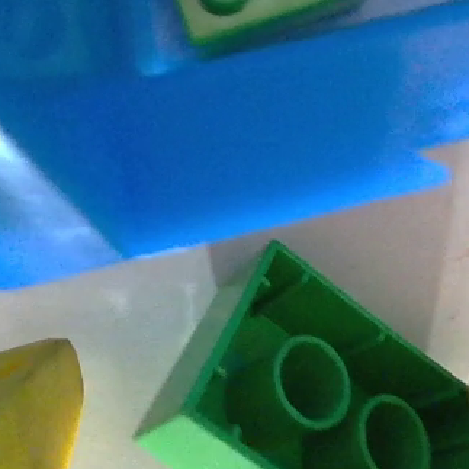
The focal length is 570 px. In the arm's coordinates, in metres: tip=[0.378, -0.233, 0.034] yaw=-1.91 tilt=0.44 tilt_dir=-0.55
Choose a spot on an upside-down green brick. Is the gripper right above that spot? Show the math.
Upside-down green brick: pixel (324, 404)
Where the gripper would land: (276, 368)
Offset right in the image ≈ 0.007 m
Offset up in the image ≈ -0.005 m
Image right, in the arm's axes = (cos(yaw), sin(yaw)) = (cos(-1.91), sin(-1.91)) = (-0.333, -0.943)
Image up, in the arm's axes = (-sin(yaw), cos(yaw)) = (0.943, -0.333)
Move = offset right × image right + offset up × image up = 0.007 × (-0.333, -0.943) + (-0.005) × (0.943, -0.333) = (-0.007, -0.005) m
Target = tip + move = (0.378, -0.233) + (-0.007, -0.005) = (0.371, -0.238) m
Length of the move = √((-0.007)² + (-0.005)²) = 0.009 m
Lined up (within 0.02 m)? 0.009 < 0.02, so yes
